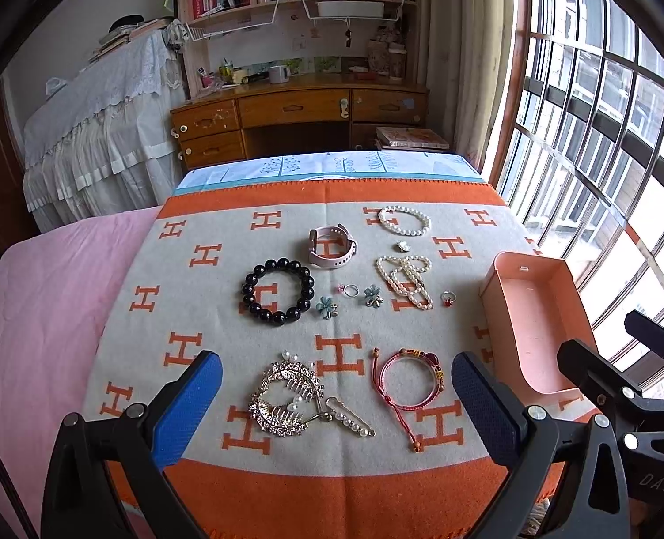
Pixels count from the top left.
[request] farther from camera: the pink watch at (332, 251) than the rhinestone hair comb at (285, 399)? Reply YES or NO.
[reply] YES
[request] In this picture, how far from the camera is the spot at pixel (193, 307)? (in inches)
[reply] Depth: 11.8 inches.
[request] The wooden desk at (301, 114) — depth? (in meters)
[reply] Somewhere near 1.044 meters.
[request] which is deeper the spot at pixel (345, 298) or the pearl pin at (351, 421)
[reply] The spot at pixel (345, 298) sits farther back.
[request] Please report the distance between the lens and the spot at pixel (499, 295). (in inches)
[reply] It's 9.7 inches away.
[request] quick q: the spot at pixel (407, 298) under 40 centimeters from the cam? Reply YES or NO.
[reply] YES
